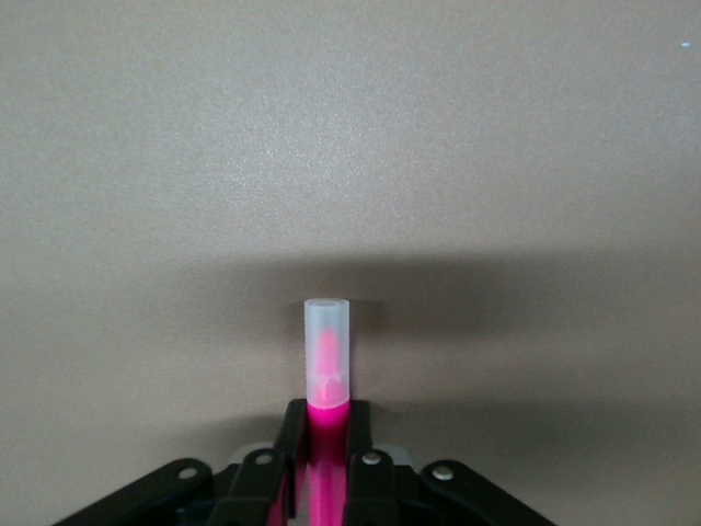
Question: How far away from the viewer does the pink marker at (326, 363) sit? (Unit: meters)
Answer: 0.140 meters

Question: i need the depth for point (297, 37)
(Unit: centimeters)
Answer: 13.9 centimeters

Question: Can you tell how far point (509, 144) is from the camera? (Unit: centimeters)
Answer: 14.3 centimeters

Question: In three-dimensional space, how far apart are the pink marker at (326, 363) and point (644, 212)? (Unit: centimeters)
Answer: 12.0 centimeters

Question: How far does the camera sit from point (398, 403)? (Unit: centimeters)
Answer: 15.5 centimeters

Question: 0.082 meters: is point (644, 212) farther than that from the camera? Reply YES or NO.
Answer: YES

